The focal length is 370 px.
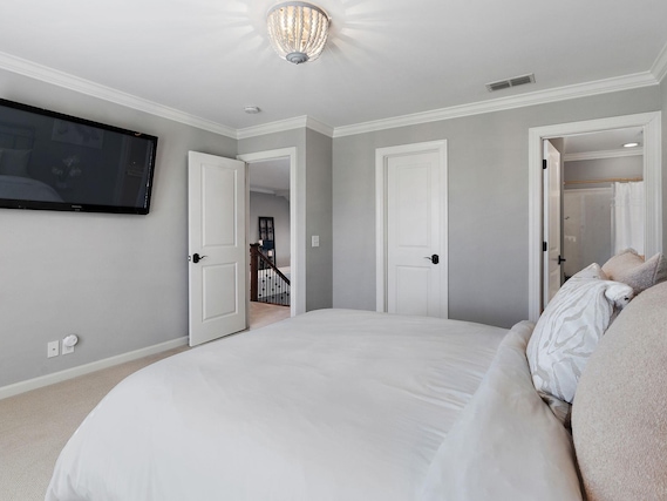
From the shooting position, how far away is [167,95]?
3.22 meters

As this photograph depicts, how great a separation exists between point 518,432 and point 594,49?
2.75 m

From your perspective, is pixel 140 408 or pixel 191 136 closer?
pixel 140 408

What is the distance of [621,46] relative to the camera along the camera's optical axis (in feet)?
7.92

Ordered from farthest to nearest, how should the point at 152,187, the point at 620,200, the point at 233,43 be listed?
the point at 620,200
the point at 152,187
the point at 233,43

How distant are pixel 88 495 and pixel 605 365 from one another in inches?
58.7

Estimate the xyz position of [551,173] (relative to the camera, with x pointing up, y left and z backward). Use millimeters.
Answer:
(711, -2002, -3382)

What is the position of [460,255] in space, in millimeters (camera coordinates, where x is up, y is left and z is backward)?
(-46, -1241, -3612)

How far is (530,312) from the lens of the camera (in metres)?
3.27

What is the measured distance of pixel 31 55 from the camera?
8.31 ft

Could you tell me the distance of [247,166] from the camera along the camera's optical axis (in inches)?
175

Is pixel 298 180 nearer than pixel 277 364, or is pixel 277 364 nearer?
pixel 277 364

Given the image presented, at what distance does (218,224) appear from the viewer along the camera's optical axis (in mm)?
3951

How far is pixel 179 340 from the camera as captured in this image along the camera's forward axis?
380 cm

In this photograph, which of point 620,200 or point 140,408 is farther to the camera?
point 620,200

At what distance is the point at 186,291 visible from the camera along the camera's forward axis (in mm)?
3851

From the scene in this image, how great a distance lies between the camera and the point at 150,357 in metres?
3.48

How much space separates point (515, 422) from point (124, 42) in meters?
2.87

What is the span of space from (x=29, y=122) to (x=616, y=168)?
642cm

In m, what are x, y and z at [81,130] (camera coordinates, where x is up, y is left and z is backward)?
(0.92, 1.95, -2.84)

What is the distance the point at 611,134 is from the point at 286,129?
3600 millimetres

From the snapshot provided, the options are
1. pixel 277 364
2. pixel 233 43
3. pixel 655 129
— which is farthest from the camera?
pixel 655 129

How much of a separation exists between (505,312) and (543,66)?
2047mm
